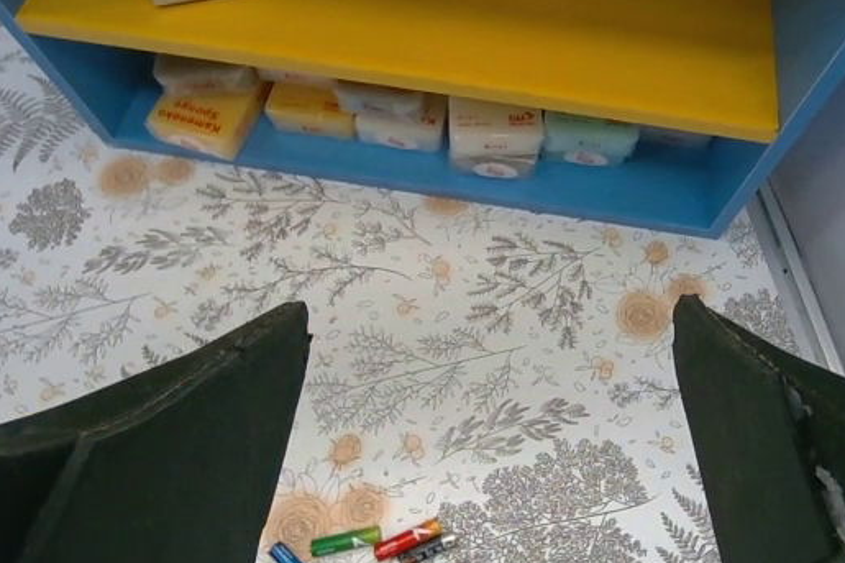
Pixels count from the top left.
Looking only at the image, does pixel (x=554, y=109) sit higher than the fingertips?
Yes.
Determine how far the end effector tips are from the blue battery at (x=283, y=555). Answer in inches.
13.0 inches.
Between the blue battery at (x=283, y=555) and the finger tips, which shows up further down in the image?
The blue battery at (x=283, y=555).
